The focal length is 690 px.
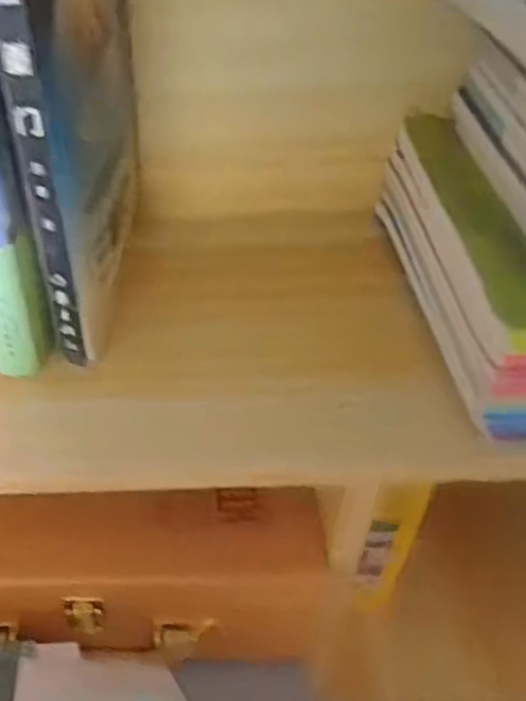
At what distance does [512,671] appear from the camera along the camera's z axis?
1.785 feet

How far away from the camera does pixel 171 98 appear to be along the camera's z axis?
436 millimetres

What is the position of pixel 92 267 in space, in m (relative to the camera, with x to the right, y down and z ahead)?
(-0.087, -0.040, 0.356)

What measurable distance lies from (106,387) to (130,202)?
13.9 cm

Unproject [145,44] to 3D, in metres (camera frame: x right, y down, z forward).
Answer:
(-0.069, -0.164, 0.422)

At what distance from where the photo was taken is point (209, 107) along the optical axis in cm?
44.5

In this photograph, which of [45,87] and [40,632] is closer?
[45,87]

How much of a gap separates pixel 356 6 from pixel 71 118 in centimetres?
19.8

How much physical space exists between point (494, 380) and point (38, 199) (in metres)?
0.211

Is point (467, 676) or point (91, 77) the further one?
point (467, 676)

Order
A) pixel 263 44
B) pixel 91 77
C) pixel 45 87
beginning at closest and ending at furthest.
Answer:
pixel 45 87 < pixel 91 77 < pixel 263 44

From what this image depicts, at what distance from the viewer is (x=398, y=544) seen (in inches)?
19.48

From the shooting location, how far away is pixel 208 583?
38.1 cm

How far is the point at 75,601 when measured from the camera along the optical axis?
14.08 inches

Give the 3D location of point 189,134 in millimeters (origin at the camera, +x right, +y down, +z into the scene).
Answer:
(-47, -123, 445)

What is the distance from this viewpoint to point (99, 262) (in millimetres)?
363

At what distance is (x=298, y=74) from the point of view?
0.450 m

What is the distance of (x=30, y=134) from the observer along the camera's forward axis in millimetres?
290

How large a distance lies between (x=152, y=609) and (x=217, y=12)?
1.091ft

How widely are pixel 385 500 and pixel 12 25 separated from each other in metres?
0.357

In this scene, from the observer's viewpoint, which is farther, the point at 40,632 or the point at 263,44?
the point at 263,44

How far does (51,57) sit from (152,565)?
0.816 ft

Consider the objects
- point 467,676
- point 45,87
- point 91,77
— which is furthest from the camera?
point 467,676
